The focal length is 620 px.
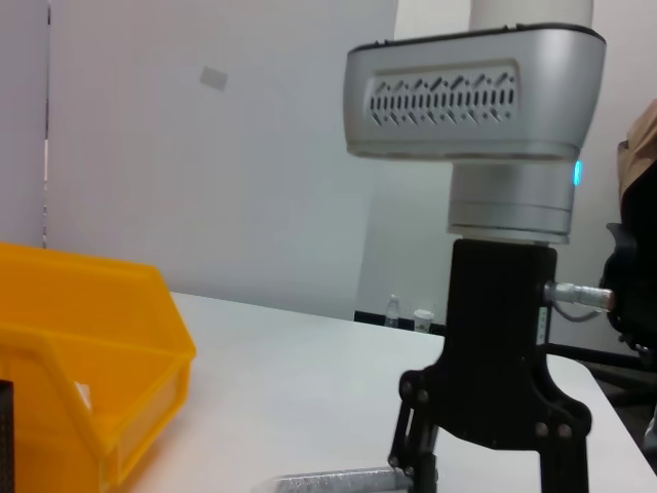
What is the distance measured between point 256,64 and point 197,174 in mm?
149

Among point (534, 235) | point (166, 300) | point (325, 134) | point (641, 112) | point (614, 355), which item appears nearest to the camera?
point (534, 235)

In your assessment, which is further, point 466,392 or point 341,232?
point 341,232

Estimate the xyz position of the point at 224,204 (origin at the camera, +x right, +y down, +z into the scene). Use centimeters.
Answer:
(-11.9, -5.5, 76.8)

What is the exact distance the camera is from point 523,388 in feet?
0.880

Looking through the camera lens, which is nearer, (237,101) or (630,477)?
(630,477)

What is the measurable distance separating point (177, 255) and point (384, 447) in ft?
1.356

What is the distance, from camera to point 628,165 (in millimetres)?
2370

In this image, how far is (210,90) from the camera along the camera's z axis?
73.8cm

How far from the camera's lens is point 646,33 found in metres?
2.365

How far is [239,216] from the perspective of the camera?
77.0 cm

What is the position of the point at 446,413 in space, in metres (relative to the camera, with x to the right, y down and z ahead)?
(0.058, 0.076, 0.290)

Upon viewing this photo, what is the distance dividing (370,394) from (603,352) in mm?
2611

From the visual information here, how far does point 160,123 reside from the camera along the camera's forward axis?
75.3 centimetres

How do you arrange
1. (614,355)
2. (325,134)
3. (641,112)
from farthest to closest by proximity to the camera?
1. (614,355)
2. (641,112)
3. (325,134)

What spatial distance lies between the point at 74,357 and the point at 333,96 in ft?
1.366

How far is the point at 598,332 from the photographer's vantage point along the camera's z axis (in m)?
2.817

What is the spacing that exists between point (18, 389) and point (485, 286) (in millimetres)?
247

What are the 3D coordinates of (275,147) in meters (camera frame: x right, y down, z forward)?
(-0.055, -0.122, 0.745)

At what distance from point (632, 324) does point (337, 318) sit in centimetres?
163.2

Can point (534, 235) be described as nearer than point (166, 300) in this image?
Yes

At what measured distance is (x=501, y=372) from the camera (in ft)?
0.890

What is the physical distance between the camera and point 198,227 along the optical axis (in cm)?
77.8
